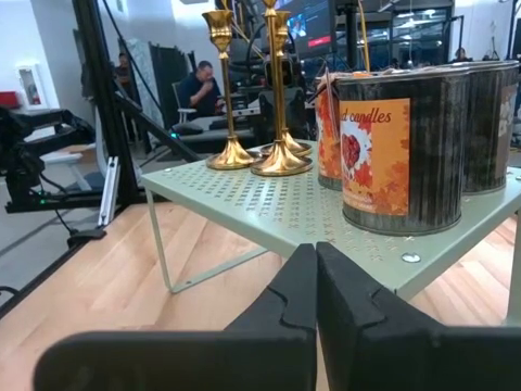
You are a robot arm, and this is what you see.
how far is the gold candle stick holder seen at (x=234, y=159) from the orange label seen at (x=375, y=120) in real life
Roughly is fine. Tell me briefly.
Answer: Somewhere around 24 centimeters.
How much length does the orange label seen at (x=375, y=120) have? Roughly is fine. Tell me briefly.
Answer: around 6 centimeters
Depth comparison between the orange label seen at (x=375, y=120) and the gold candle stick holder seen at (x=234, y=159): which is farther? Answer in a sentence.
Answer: The farther one is the gold candle stick holder.
